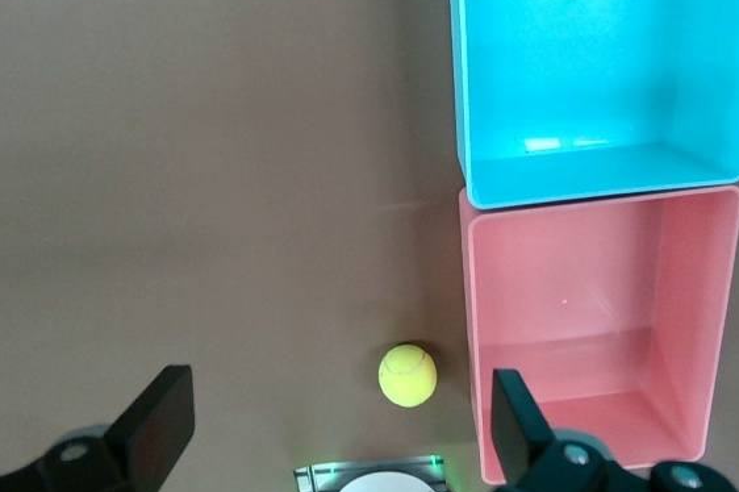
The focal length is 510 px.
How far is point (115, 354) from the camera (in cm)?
58.5
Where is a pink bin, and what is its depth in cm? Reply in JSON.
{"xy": [589, 326], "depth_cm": 58.9}
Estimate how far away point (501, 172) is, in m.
0.486
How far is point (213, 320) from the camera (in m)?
0.572
